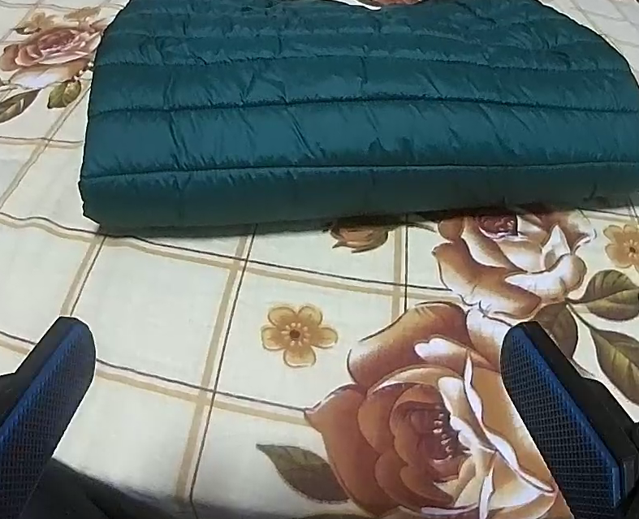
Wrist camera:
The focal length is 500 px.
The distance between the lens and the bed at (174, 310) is 31.5 cm.
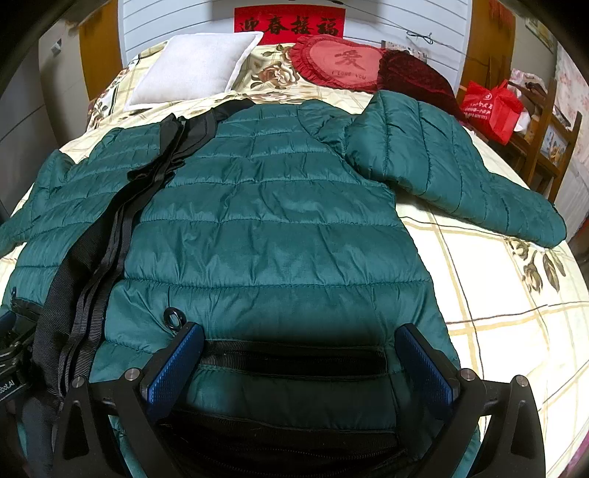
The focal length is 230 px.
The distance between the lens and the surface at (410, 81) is 66.7 cm.
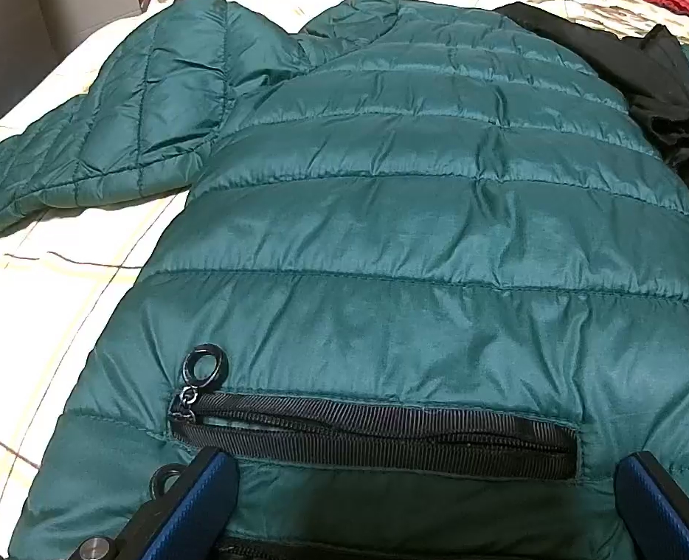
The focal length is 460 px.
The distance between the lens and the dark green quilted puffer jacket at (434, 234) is 13.9 cm.
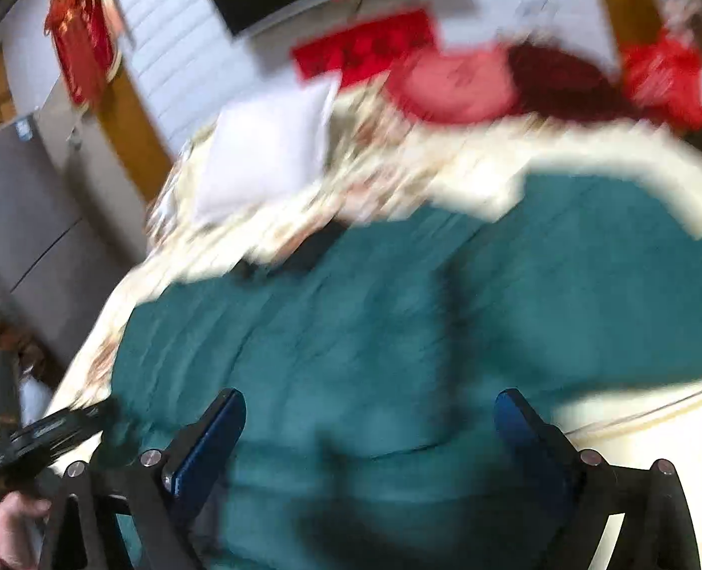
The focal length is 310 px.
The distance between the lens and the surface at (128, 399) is 26.0 cm.
